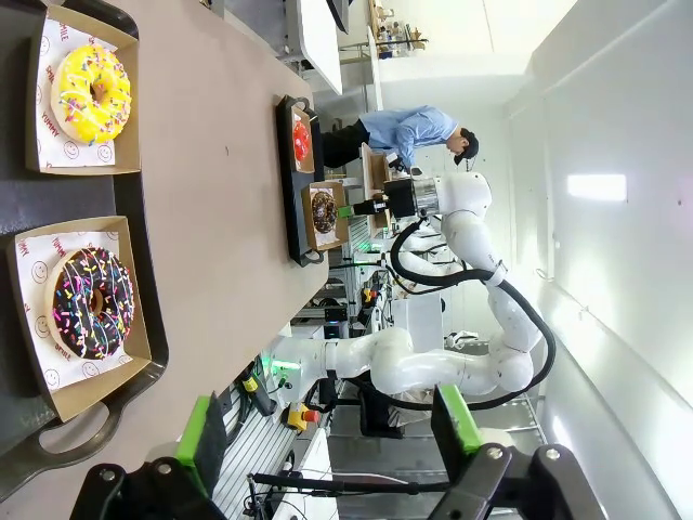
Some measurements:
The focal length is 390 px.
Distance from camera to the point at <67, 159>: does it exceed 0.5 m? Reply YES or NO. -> NO
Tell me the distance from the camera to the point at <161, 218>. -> approx. 0.43 m
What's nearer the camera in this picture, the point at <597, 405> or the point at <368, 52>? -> the point at <597, 405>
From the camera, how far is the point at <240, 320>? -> approx. 0.63 m
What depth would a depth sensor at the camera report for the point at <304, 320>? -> approx. 2.94 m
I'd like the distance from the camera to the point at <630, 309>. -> approx. 2.34 m
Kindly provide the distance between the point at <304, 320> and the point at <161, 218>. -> approx. 2.55 m
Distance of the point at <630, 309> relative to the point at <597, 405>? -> approx. 1.01 m
